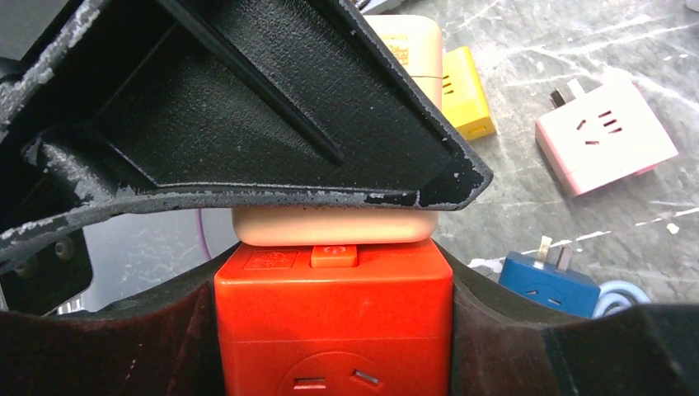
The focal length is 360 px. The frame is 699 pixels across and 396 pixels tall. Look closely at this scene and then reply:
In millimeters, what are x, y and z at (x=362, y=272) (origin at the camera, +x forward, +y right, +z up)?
(85, 1, -18)

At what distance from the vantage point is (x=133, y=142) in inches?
3.02

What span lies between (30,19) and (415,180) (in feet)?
0.28

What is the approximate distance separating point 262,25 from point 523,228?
28.5cm

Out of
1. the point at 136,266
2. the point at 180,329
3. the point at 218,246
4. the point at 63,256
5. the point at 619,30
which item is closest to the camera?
the point at 180,329

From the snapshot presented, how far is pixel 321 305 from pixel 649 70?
0.32 m

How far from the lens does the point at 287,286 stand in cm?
8.2

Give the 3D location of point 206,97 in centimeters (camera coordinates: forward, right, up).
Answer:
(7.5, -3.2, 2.1)

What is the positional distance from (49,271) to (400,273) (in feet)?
0.45

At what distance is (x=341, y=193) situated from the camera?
8.1 cm

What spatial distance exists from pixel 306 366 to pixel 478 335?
0.04m

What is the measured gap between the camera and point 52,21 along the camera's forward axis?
6.9cm

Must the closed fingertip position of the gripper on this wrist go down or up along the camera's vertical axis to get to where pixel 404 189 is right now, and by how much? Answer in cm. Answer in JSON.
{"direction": "up", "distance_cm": 2.0}

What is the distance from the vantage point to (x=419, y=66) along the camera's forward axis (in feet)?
0.28

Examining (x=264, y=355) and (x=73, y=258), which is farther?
(x=73, y=258)

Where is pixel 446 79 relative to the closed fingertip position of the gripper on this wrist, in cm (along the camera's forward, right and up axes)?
(12.7, 7.6, 10.9)

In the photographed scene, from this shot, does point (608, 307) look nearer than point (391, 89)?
No

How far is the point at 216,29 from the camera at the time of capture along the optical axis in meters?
0.07

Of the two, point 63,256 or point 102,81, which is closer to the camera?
point 102,81

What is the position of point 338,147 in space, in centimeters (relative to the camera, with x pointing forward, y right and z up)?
(7.9, -0.4, 1.1)

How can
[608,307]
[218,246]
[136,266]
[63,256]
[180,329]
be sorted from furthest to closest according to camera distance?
[136,266] → [218,246] → [608,307] → [63,256] → [180,329]

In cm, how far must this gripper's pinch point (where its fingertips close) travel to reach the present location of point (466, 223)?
20.2

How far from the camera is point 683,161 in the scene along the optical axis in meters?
0.26

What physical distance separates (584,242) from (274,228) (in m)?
0.28

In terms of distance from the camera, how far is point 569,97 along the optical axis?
0.950 feet

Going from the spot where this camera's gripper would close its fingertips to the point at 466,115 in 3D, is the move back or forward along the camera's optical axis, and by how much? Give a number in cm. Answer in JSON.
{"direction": "forward", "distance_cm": 11.9}

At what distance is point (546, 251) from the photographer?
11.32 inches
